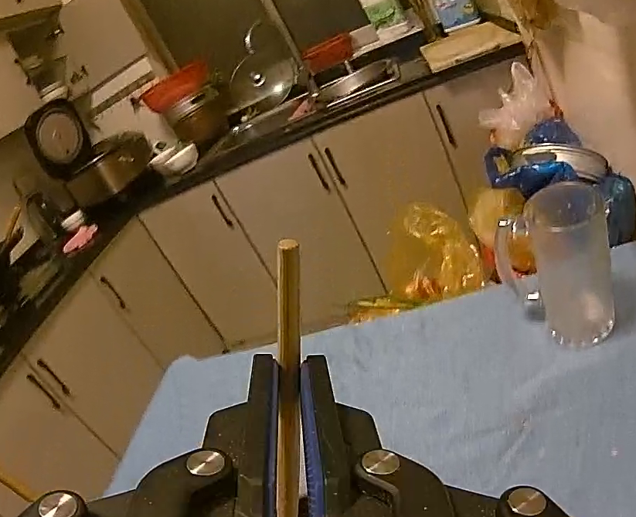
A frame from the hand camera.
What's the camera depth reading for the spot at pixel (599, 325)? 1.4 feet
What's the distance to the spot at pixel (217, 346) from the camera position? 6.3 feet
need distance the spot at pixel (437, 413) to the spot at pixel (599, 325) 0.6 feet
